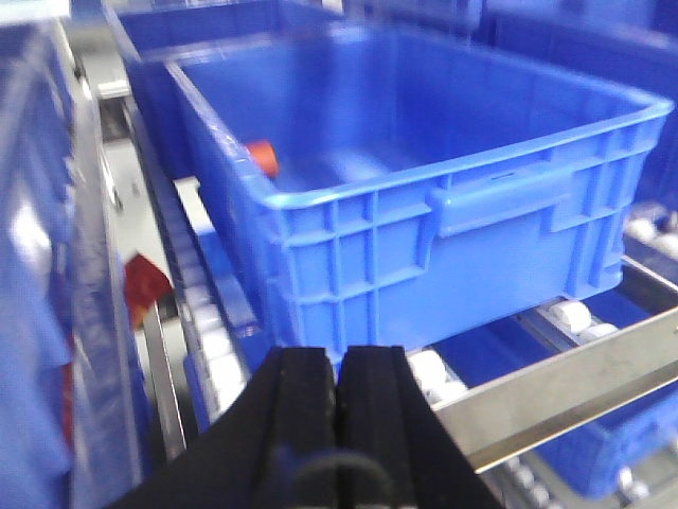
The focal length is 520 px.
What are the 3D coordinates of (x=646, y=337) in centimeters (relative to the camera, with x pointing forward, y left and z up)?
(41.6, -25.7, -8.7)

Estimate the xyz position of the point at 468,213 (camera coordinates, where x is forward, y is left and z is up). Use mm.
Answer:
(333, -93, 10)

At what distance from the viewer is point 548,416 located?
408mm

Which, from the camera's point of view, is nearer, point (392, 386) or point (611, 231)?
point (392, 386)

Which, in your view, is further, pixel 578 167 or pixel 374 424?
pixel 578 167

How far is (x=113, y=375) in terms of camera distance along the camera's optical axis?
0.38 meters

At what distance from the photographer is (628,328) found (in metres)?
0.40

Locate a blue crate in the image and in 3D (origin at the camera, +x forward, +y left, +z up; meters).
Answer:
(456, 212), at (0.329, -0.084, 0.010)

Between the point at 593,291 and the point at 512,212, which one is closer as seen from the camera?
the point at 512,212

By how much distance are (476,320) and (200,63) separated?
42.0cm

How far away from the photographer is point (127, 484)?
1.012 feet

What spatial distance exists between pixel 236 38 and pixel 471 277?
790mm

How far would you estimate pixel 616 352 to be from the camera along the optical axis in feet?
1.33

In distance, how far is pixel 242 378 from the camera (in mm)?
411

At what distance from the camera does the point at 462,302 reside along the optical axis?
40.3 centimetres

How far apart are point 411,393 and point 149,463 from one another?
1.003ft

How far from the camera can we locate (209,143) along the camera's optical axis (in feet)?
1.52

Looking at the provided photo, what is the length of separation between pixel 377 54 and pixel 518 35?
0.19m
